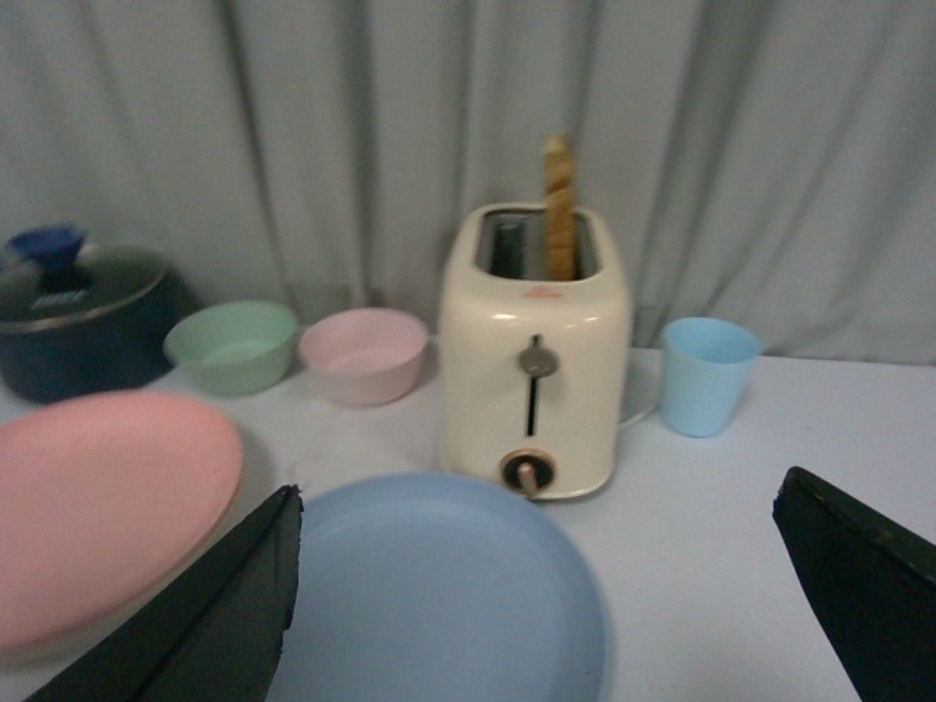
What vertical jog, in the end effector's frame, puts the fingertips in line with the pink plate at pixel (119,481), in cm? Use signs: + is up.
-22.8

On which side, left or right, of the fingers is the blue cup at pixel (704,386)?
right

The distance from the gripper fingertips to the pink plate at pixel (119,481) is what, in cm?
43.5

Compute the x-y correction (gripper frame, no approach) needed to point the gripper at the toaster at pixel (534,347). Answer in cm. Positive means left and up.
-3.0, -9.7

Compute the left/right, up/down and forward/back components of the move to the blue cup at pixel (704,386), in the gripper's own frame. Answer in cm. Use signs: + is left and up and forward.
-17.7, -18.0, 31.2

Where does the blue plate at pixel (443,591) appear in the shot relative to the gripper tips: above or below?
below

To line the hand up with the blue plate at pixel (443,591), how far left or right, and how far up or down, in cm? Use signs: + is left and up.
2.4, -23.8

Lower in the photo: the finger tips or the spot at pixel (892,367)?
the finger tips

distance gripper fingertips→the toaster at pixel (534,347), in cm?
24.8

